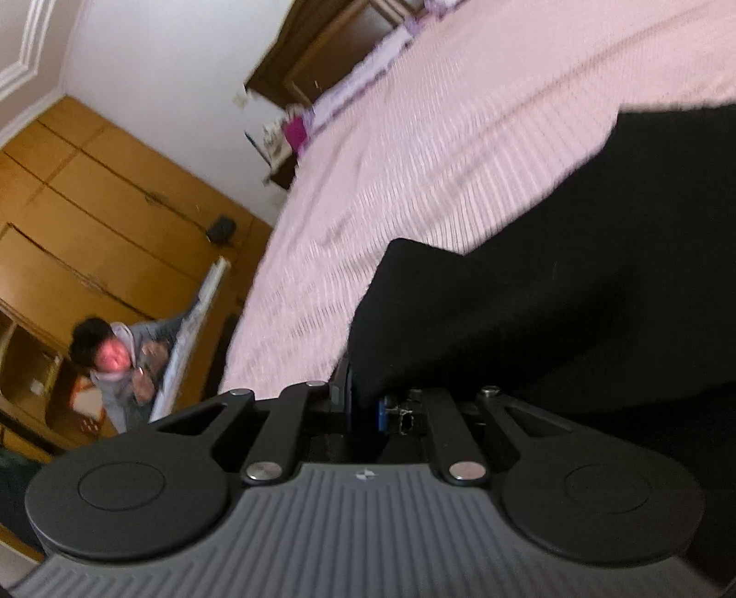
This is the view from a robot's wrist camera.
At what distance from the camera does pixel x=522, y=114 appear?
[A] 20 cm
[B] 33 cm
[C] 52 cm

B

Is pixel x=219, y=32 in excess of 80 cm from the lens?
[A] Yes
[B] No

A

Of pixel x=480, y=217 and pixel x=114, y=333, which one is farther from the camera?
[A] pixel x=114, y=333
[B] pixel x=480, y=217

A

Compute the depth of pixel x=196, y=275 in camera coordinates.
[A] 810 cm
[B] 335 cm
[C] 215 cm
[D] 521 cm

C

